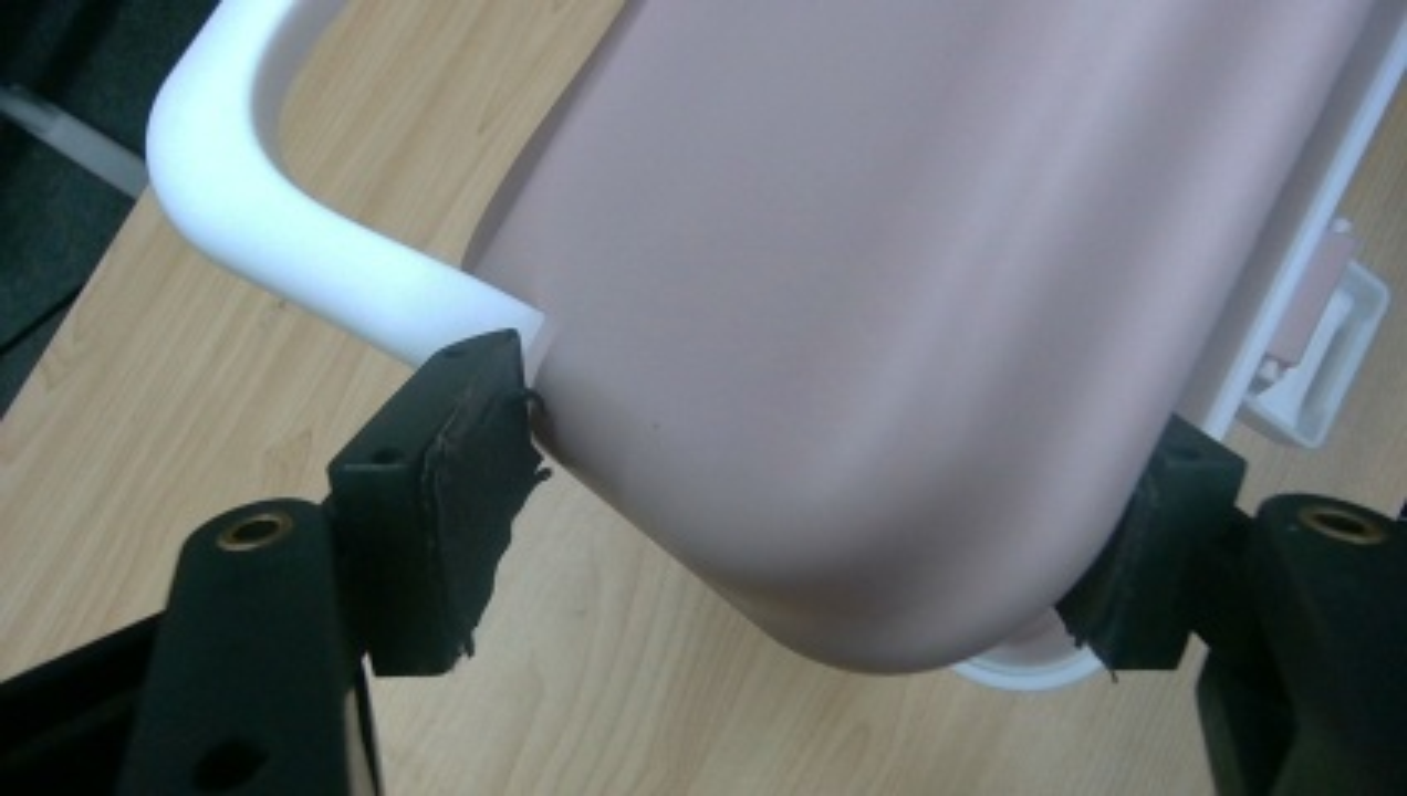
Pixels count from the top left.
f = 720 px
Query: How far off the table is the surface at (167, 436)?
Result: 0.0 cm
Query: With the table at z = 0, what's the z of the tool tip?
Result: 19.8 cm
